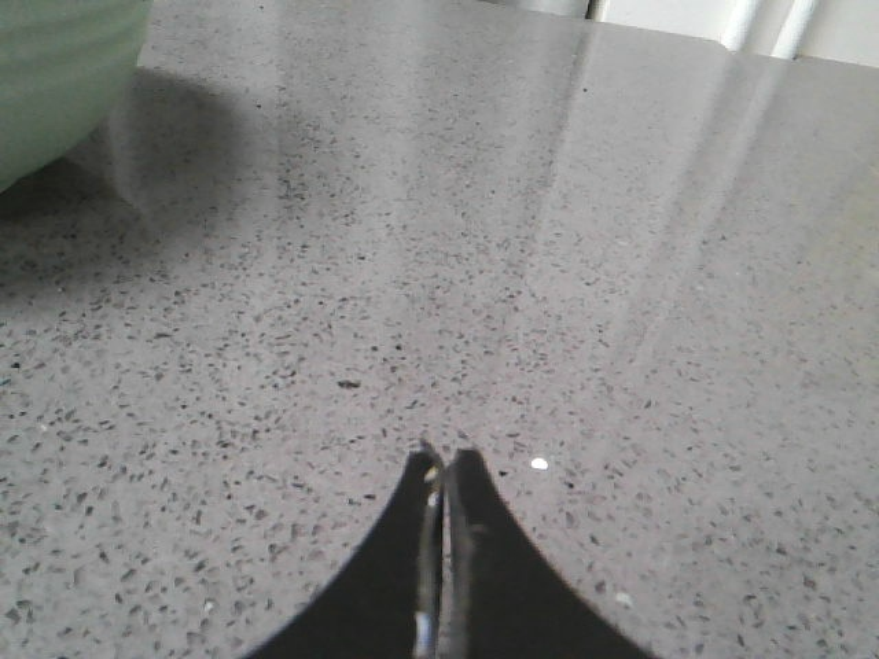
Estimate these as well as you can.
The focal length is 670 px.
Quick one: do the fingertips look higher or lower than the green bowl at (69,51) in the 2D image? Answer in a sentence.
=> In the 2D image, the fingertips appear lower than the green bowl at (69,51).
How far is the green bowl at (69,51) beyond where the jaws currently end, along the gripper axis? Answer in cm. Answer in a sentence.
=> In the pointing direction, the distance still to close between the jaws and the green bowl is 10.0 centimeters.
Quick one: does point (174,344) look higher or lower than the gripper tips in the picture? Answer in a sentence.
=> In the picture, point (174,344) appears higher than the gripper tips.
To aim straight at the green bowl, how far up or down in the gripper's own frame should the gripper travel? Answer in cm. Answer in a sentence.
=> To line the gripper up with the green bowl in its own frame, it must move 7.3 centimeters up.
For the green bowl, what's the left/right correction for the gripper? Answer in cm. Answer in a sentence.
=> Measured sideways from the fingers, the position of the green bowl is 10.1 centimeters left.
